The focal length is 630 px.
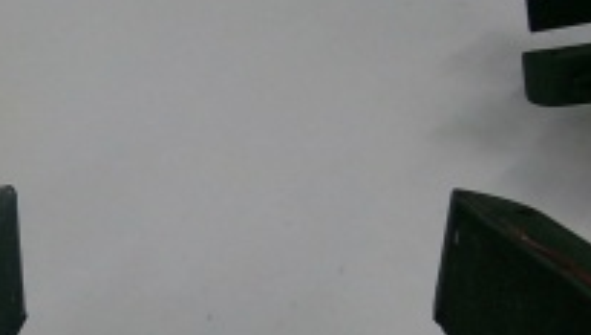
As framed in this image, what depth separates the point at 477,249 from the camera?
0.317 feet

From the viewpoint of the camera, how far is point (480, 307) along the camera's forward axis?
0.096 metres

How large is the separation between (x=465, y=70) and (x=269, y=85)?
4.06 inches

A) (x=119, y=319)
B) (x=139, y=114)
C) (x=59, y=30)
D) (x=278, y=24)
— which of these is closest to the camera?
(x=119, y=319)

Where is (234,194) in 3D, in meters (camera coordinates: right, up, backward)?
(-0.024, -0.011, -0.249)

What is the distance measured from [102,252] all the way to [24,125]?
0.076 metres

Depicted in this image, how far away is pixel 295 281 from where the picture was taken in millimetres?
226

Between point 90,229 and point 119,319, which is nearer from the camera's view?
point 119,319

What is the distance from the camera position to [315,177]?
0.868 ft

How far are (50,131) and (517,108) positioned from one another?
21.8 cm

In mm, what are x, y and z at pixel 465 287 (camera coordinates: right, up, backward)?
(25, -18, -99)

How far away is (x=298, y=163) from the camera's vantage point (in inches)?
10.59

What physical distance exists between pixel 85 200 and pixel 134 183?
0.021m

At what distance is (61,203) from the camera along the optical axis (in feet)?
0.747

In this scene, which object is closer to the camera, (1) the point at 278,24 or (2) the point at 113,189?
(2) the point at 113,189

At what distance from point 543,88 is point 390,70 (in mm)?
75

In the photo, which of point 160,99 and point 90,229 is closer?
point 90,229

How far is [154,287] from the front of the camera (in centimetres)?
21.1

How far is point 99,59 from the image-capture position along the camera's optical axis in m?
0.292

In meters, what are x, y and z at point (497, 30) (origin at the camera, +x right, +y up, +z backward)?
(0.107, 0.074, -0.373)

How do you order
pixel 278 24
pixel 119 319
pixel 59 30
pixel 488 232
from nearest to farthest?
pixel 488 232 < pixel 119 319 < pixel 59 30 < pixel 278 24

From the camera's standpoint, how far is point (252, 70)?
0.307 meters
